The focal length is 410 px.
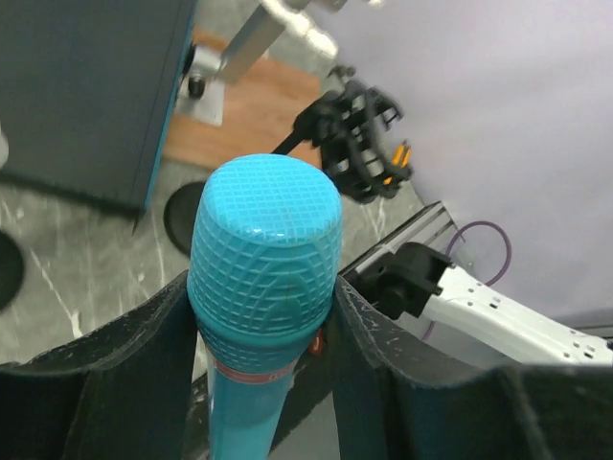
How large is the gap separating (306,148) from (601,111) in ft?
1.336

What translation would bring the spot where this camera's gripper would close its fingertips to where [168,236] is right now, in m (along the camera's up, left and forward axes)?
(0.011, 0.157, 0.354)

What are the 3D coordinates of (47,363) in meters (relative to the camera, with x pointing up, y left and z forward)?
(-0.023, 0.044, 0.067)

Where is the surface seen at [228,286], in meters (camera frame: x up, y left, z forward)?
(-0.014, 0.019, 0.101)

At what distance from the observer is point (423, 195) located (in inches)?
32.80

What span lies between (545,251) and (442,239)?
0.545ft

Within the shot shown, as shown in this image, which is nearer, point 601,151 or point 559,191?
point 601,151

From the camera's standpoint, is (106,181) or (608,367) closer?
(608,367)

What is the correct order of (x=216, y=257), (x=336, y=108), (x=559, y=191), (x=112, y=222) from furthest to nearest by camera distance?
(x=559, y=191), (x=112, y=222), (x=336, y=108), (x=216, y=257)

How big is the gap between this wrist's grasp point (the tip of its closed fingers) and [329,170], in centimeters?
21.5

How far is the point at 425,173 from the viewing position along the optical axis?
0.807 meters

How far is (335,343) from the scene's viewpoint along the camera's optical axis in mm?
119

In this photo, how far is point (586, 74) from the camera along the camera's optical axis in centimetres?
57.4

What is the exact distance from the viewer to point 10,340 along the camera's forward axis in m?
0.385

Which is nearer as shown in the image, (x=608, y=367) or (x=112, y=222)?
(x=608, y=367)

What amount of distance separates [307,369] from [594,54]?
22.03 inches

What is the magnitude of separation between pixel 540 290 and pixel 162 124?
688 millimetres

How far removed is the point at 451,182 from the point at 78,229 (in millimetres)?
627

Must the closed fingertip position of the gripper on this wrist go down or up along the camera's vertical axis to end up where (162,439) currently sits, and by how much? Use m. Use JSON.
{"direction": "down", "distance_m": 0.030}

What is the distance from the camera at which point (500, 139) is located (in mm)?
688

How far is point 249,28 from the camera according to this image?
472 mm

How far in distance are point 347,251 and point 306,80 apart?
295 millimetres

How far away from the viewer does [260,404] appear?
149mm

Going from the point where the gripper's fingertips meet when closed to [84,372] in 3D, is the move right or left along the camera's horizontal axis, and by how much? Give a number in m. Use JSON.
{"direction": "left", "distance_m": 0.018}

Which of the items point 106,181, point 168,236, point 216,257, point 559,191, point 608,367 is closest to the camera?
point 608,367

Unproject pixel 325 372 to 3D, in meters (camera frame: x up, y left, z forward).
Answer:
(-0.193, -0.025, 0.563)

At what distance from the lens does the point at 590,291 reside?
0.696 m
